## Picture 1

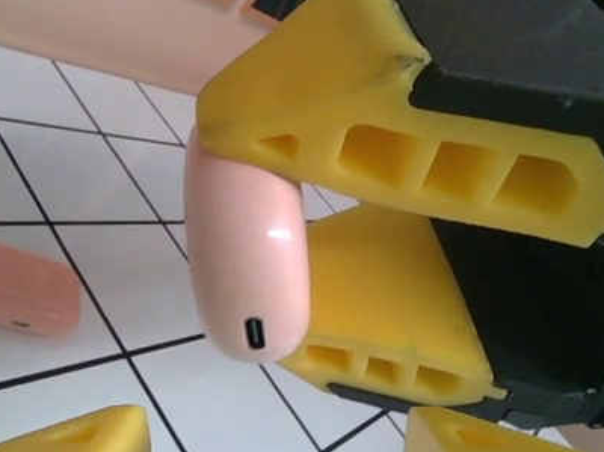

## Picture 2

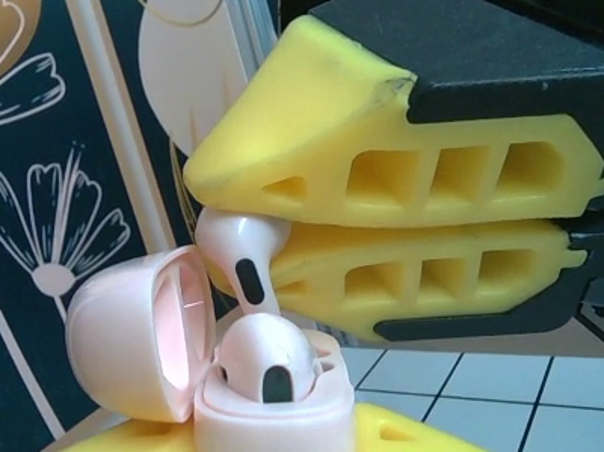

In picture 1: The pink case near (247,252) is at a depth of 9.5cm.
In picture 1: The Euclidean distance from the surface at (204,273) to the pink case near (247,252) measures 0.9cm.
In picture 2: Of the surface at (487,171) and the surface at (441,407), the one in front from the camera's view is the surface at (487,171).
